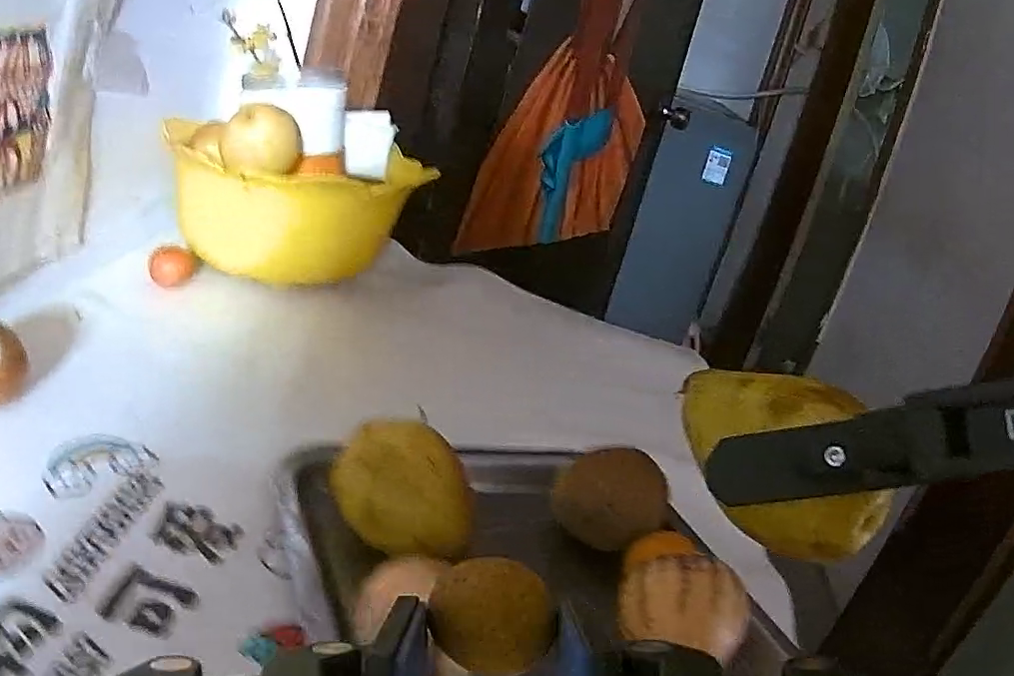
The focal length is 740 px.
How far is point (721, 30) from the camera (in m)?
2.156
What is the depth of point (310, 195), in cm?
47.3
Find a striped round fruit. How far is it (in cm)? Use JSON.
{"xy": [684, 605], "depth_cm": 27.3}
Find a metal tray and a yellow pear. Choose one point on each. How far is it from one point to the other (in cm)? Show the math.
Metal tray: pixel (325, 535), depth ≈ 31.6 cm
Yellow pear: pixel (400, 487), depth ≈ 29.7 cm
Difference in the image plane ≈ 4.2 cm
Depth difference = 31.6 − 29.7 = 1.9 cm
Distance = √(difference in the image plane² + depth difference²) = √(4.2² + 1.9²) = 4.6 cm
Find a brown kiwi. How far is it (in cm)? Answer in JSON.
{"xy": [490, 610], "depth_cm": 14.1}
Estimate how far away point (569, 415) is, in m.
0.489
